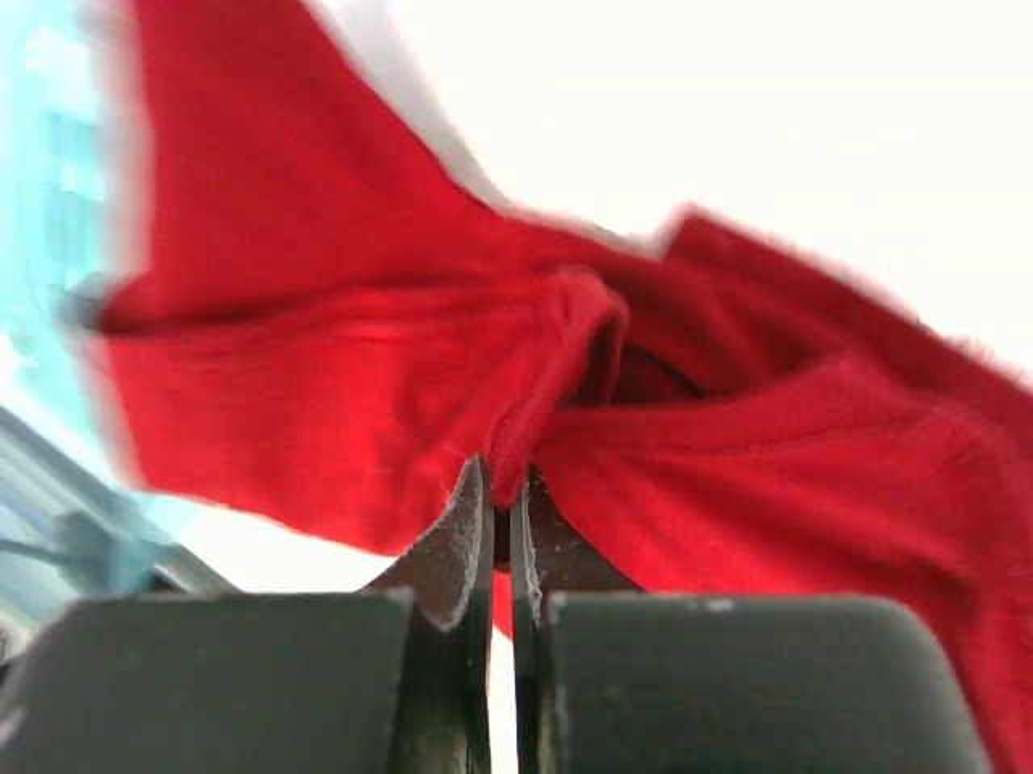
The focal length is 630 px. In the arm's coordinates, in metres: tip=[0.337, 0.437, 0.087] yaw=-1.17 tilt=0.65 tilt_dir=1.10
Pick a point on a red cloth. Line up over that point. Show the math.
Red cloth: pixel (339, 329)
Where the gripper would land: (560, 420)
Offset right in the picture ≈ -0.069 m
Offset up in the picture ≈ 0.021 m
Picture right, in the arm's axes = (cos(yaw), sin(yaw)) = (cos(-1.17), sin(-1.17)) = (0.390, -0.921)
Picture up, in the arm's axes = (-sin(yaw), cos(yaw)) = (0.921, 0.390)
Move = offset right × picture right + offset up × picture up = -0.069 × (0.390, -0.921) + 0.021 × (0.921, 0.390) = (-0.008, 0.072) m
Goal = tip + move = (0.337, 0.437) + (-0.008, 0.072) = (0.329, 0.509) m
Distance to move = √((-0.008)² + 0.072²) = 0.072 m
Already lined up (within 0.02 m)? 0.072 ≥ 0.02, so no
